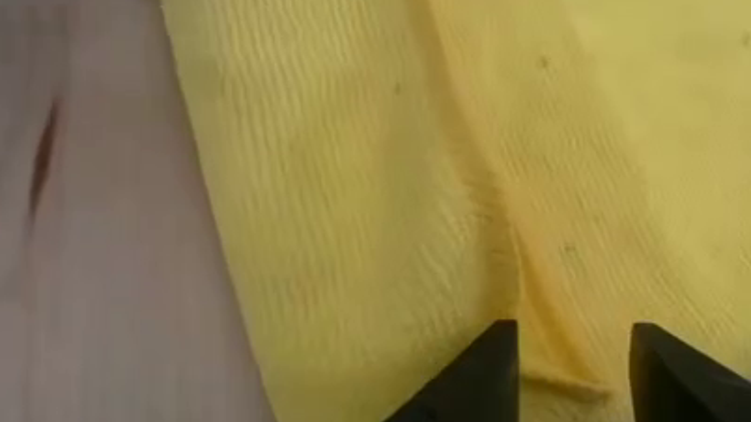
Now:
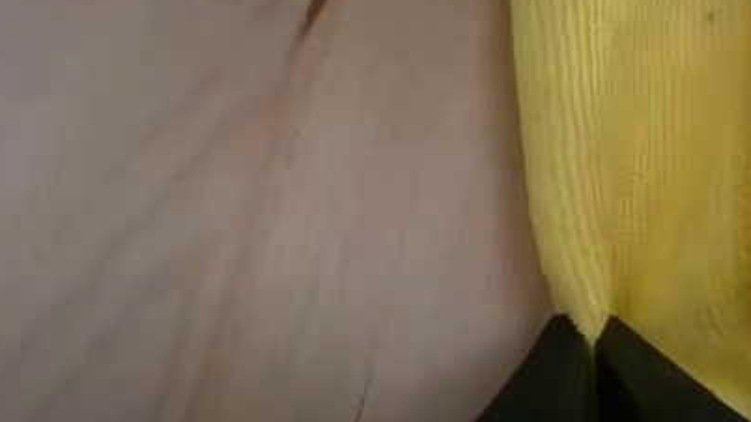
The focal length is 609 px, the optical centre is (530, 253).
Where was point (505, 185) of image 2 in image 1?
[227, 306]
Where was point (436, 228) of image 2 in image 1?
[171, 369]
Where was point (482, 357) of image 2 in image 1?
out of view
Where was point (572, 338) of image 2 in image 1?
on the gripper
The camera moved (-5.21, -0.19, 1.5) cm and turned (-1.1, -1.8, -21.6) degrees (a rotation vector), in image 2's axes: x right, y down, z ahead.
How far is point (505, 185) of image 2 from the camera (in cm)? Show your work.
In image 1: (227, 306)
Lens distortion: small
Corrected for the turn = (227, 306) rotated by (1.1, 1.8, 21.6) degrees = (254, 184)
Parallax in x = 254 - 505 = -251 px
Pixels from centre = 254 - 530 = -276 px
Depth = (focal length · move right - pixels from centre · move ahead) / parallax = (609 · (-5.21) - (-276) · 1.5) / (-251) = (-3172.89 - (-414)) / (-251) = -2758.89 / (-251) = 11.0 cm
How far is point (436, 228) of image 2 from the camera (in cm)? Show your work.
In image 1: (171, 369)
Lens distortion: small
Corrected for the turn = (171, 369) rotated by (1.1, 1.8, 21.6) degrees = (182, 221)
Parallax in x = 182 - 436 = -254 px
Pixels from centre = 182 - 530 = -348 px
Depth = (focal length · move right - pixels from centre · move ahead) / parallax = (609 · (-5.21) - (-348) · 1.5) / (-254) = (-3172.89 - (-522)) / (-254) = -2650.89 / (-254) = 10.4 cm
